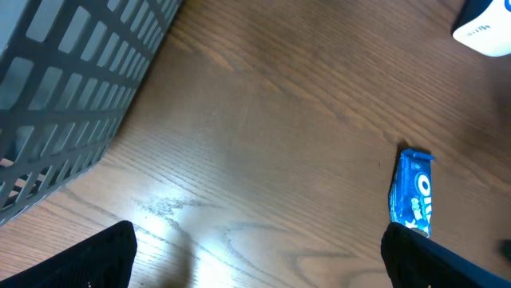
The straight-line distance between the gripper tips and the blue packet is 15 in.
